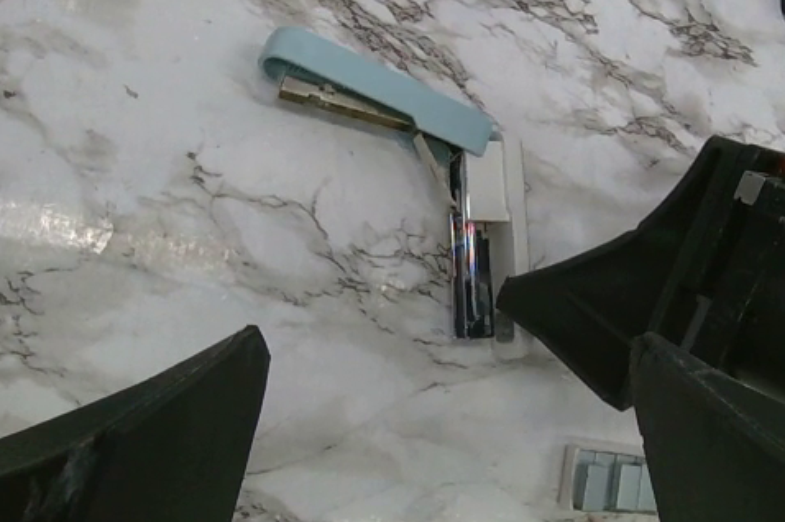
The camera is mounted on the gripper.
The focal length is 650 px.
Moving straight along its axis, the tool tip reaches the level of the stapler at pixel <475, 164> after 14.1 centimeters.
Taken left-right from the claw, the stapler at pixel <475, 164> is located 0.7 centimeters to the right.
